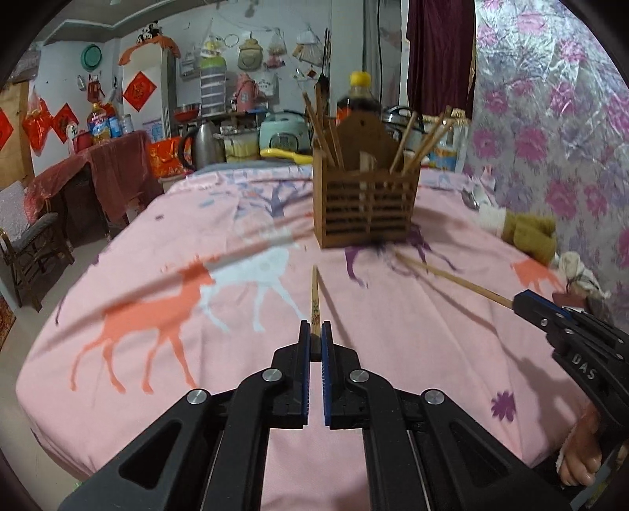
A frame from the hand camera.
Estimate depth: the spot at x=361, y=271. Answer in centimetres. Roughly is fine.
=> approximately 31 cm
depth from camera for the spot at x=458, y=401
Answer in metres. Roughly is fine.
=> approximately 0.16 m
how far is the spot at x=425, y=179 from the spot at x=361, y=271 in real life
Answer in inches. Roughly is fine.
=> approximately 22 in
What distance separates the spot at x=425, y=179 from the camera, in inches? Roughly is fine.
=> approximately 27 in
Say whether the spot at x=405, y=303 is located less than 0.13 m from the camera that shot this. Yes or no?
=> no
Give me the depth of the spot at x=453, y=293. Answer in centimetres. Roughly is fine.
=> approximately 27 cm
